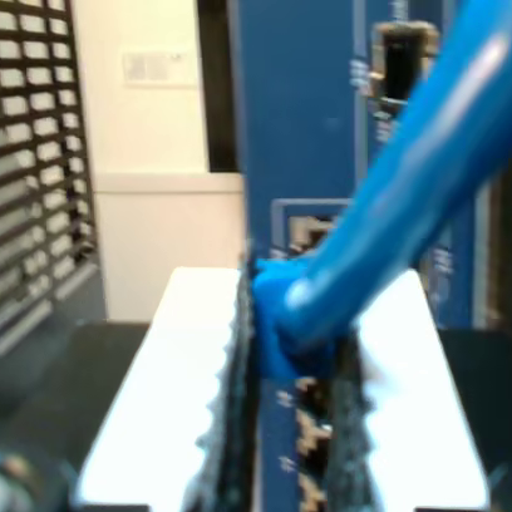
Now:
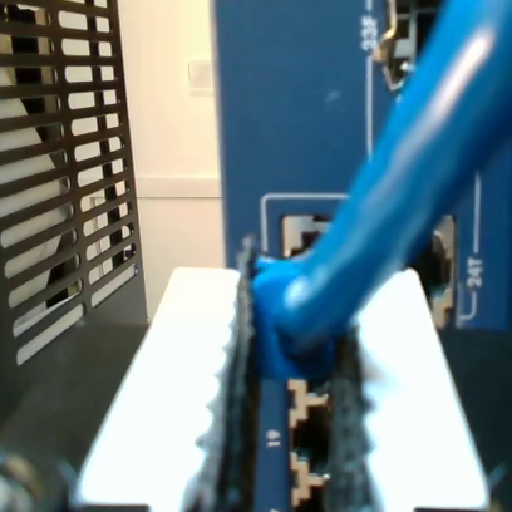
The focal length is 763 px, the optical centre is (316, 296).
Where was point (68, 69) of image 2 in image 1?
[28, 71]
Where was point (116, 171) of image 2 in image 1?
[73, 168]
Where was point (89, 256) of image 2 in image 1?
[54, 253]
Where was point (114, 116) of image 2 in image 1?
[72, 115]
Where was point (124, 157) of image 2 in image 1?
[83, 156]
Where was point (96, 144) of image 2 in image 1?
[56, 143]
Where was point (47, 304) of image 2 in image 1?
[16, 298]
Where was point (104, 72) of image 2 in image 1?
[61, 73]
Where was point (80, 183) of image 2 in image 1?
[43, 181]
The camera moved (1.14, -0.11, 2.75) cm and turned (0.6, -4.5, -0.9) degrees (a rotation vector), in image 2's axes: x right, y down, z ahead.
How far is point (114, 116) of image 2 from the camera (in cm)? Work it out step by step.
Match in image 1: (72, 115)
Lens distortion: small
Without the rotation = (72, 115) rotated by (-0.6, 4.5, 0.9) degrees = (140, 124)
Disparity in x = 140 - 114 = 26 px
Pixels from centre = 140 - 316 = -176 px
Depth = (focal length * move right - pixels from centre * move ahead) / disparity = (763 * 1.14 - (-176) * 2.75) / 26 = (869.82 - (-484)) / 26 = 1353.82 / 26 = 52.1 cm
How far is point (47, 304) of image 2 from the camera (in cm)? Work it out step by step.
Match in image 1: (16, 298)
Lens distortion: small
Without the rotation = (16, 298) rotated by (-0.6, 4.5, 0.9) degrees = (83, 302)
Disparity in x = 83 - 47 = 36 px
Pixels from centre = 83 - 316 = -233 px
Depth = (focal length * move right - pixels from centre * move ahead) / disparity = (763 * 1.14 - (-233) * 2.75) / 36 = (869.82 - (-640.75)) / 36 = 1510.57 / 36 = 42.0 cm
